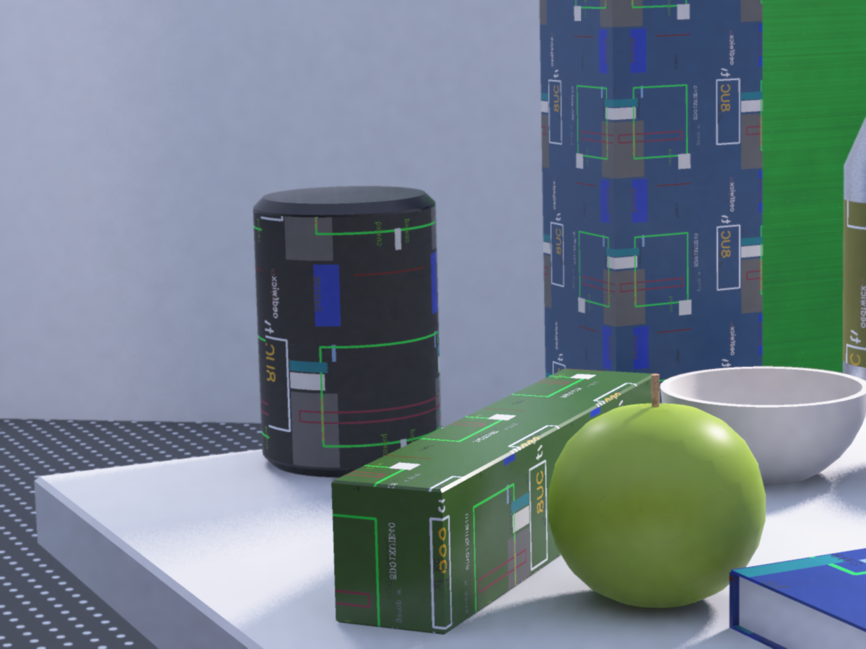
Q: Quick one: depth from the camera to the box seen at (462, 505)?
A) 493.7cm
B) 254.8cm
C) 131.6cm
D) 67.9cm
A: D
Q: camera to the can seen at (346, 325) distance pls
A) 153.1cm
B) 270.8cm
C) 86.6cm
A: C
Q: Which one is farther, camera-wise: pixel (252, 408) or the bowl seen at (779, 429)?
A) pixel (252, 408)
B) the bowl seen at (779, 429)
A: A
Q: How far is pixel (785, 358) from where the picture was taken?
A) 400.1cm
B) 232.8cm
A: B
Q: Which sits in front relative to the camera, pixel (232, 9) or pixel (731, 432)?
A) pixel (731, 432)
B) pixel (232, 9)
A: A
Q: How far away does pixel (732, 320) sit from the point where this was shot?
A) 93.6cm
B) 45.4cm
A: A
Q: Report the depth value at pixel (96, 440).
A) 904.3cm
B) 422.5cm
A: B
